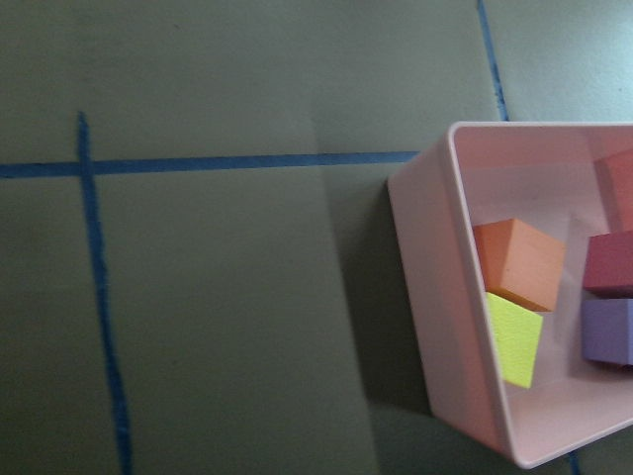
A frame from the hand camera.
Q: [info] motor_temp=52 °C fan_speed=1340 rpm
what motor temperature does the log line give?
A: the log gives a motor temperature of 52 °C.
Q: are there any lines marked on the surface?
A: yes, there are blue lines marked on it.
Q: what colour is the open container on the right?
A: light pink
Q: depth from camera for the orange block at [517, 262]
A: 38.2 centimeters
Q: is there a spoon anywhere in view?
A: no, there's no spoon
